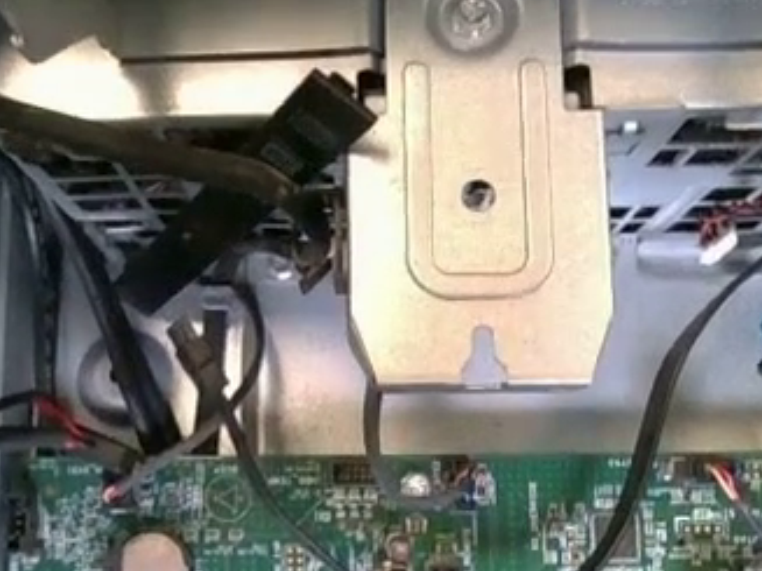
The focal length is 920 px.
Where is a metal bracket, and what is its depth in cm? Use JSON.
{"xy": [481, 287], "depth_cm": 16.9}
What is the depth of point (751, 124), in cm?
17.9
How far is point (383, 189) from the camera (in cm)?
17.3
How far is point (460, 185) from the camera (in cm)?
17.2
